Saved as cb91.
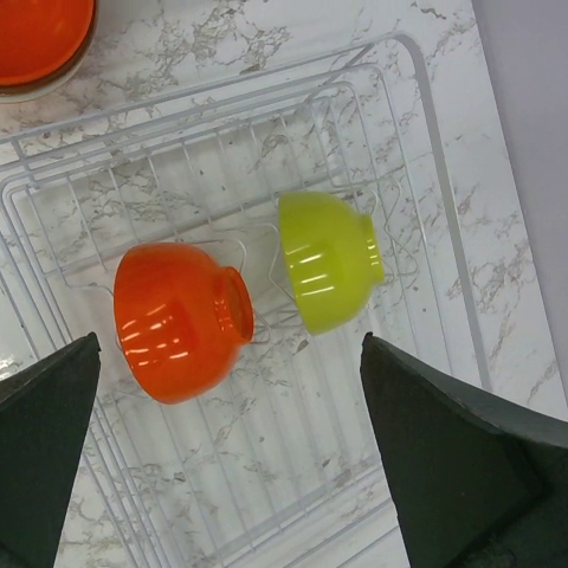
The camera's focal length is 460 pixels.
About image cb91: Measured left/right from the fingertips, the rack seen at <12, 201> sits 16 cm to the left.
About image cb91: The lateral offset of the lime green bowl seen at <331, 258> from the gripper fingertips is 7 cm to the right.
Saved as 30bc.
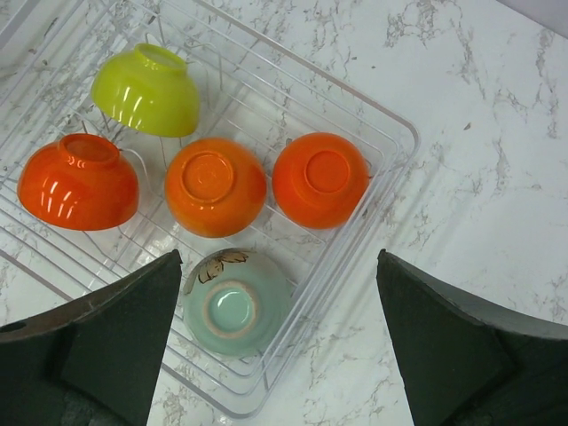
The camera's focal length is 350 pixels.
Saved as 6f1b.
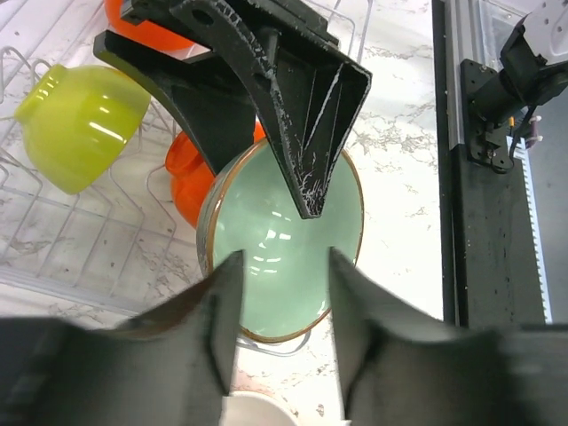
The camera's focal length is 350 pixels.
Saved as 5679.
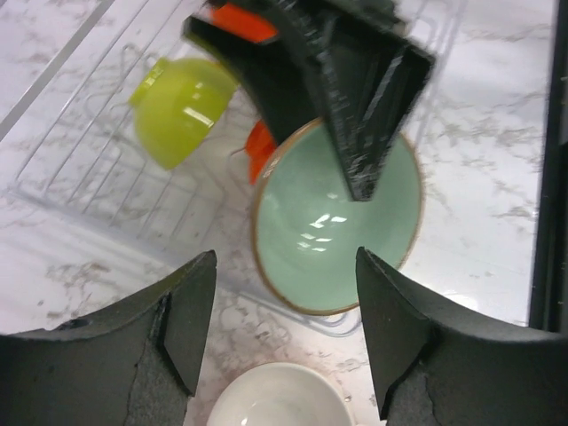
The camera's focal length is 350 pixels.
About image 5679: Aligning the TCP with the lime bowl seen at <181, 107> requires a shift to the left.
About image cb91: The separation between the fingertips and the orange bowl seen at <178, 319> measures 13 cm.
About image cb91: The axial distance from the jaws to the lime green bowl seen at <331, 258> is 14 cm.
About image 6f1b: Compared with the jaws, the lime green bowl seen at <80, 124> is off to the left.
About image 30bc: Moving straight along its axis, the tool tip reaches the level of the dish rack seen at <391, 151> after 26 cm.
